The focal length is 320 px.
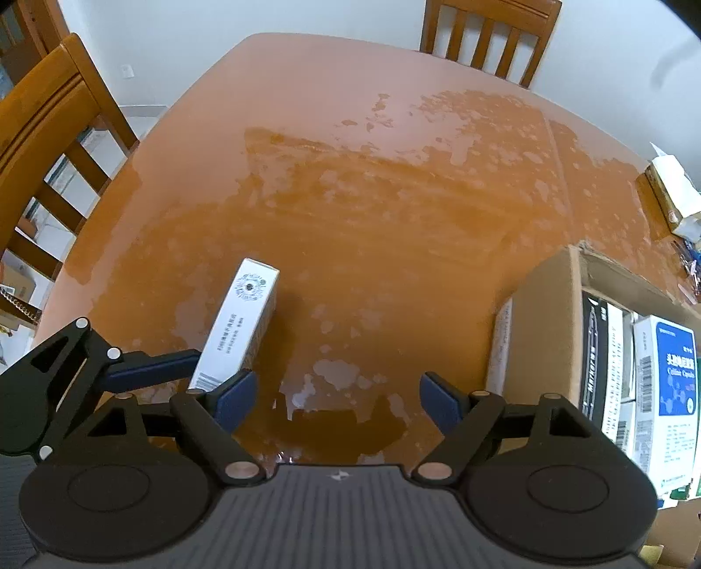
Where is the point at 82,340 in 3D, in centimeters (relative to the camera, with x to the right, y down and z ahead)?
(-13.0, 2.0, 12.7)

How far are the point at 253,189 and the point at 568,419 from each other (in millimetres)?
269

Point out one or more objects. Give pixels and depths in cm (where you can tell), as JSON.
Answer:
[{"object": "box", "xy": [238, 328]}, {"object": "cardboard carton", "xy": [543, 332], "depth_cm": 14.4}]

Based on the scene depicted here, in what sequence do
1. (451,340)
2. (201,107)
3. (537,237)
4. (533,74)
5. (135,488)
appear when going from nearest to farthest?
(135,488) → (451,340) → (537,237) → (201,107) → (533,74)

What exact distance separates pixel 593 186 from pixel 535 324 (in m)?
0.305

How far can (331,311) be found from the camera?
0.227m

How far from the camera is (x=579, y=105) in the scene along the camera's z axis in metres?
0.719

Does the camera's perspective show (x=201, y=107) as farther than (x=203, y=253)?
Yes

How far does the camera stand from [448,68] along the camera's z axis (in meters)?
0.367

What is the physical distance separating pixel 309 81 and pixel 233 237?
23.5cm

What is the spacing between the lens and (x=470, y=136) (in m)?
0.306

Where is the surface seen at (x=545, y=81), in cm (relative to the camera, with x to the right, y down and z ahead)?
(66.3, -70.6, 71.2)

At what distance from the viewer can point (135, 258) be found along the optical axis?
0.769 ft

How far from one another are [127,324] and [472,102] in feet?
1.463

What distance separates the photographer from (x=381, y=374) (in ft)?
0.699

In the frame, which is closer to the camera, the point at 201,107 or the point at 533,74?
the point at 201,107

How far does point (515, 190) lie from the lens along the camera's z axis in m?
0.281

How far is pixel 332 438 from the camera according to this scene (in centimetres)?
19.6
